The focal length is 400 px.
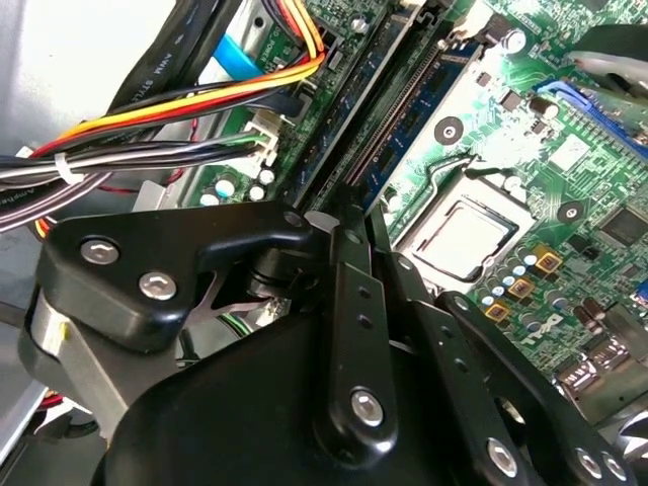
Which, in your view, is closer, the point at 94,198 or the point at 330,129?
the point at 330,129

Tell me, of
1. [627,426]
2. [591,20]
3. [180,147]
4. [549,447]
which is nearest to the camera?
[549,447]

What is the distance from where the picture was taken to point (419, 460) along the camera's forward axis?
0.07 metres

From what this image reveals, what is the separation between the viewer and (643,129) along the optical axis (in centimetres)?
13.1

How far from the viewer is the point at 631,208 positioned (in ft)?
0.61

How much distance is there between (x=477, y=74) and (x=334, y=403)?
0.14 m

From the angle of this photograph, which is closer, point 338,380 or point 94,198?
point 338,380

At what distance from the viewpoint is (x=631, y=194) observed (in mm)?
182

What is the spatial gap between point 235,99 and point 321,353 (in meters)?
0.07

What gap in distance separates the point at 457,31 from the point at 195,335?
201mm

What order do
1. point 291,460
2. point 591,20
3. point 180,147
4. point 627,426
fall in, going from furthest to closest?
point 627,426, point 591,20, point 180,147, point 291,460

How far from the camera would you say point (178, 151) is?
118 millimetres

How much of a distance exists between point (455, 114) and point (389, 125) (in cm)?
2.8

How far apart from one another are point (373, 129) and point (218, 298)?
0.09 meters

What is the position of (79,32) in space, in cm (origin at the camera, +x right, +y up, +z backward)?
(-9.7, 8.3, -15.9)

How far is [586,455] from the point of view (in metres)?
0.08

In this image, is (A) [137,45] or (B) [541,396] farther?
(A) [137,45]

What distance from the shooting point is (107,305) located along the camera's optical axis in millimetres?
69

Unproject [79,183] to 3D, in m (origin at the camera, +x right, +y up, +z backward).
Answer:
(-0.073, 0.017, -0.120)

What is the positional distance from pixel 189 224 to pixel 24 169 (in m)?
0.05

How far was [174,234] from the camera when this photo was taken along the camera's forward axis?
0.09 meters

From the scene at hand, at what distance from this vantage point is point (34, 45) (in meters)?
0.16

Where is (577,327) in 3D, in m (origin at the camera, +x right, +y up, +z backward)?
(0.145, -0.050, -0.226)
